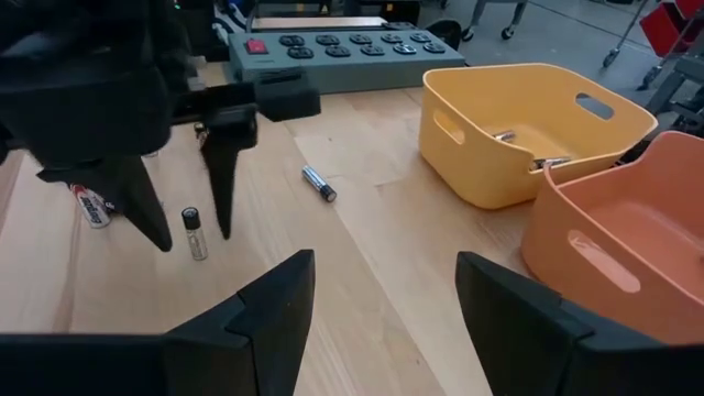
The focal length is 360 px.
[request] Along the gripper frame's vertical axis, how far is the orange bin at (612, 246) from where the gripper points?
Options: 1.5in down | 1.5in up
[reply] 1.5in down
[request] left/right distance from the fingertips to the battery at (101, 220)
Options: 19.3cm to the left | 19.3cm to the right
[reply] 19.3cm to the left
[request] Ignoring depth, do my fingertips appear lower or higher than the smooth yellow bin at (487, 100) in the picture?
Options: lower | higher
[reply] lower
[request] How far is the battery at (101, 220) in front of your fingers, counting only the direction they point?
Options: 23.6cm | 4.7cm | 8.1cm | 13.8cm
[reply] 13.8cm
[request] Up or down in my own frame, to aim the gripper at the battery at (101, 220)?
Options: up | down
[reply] down
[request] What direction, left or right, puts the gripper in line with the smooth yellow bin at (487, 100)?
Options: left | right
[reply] right
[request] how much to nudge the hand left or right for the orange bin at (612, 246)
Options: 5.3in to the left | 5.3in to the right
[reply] 5.3in to the right
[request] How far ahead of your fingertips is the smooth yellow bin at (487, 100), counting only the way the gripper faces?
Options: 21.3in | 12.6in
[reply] 12.6in
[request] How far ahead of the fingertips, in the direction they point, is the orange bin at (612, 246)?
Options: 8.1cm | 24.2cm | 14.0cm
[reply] 8.1cm
